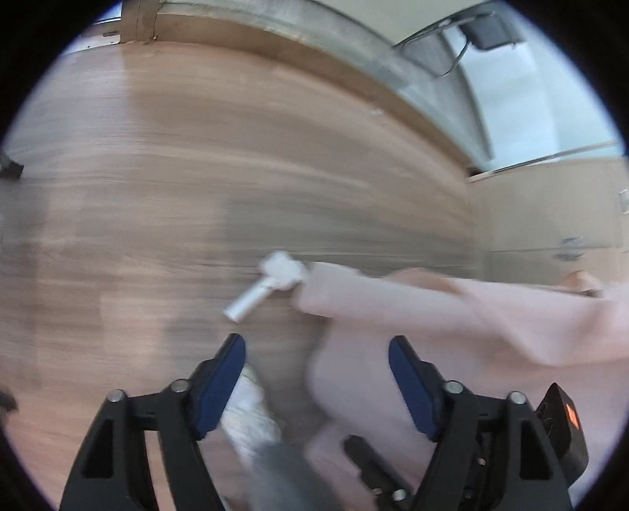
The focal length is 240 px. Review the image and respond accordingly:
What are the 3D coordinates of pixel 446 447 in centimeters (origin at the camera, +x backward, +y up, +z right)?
(-4.0, -4.4, 3.2)

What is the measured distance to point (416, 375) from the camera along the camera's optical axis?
0.077 m

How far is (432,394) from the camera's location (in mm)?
64

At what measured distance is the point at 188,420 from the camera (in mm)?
55

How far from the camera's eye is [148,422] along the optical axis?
51 mm

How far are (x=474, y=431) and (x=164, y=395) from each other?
0.305ft

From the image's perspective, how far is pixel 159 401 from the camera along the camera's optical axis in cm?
5.6

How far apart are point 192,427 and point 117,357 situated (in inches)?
7.47

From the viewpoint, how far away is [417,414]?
0.068 metres

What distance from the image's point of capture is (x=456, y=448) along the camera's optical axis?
3.9 centimetres

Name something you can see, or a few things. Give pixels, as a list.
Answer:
- wood-grain floor (197, 177)

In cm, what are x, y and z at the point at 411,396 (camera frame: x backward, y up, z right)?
(-7.6, -4.8, 3.6)

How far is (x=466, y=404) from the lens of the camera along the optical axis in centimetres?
5.4
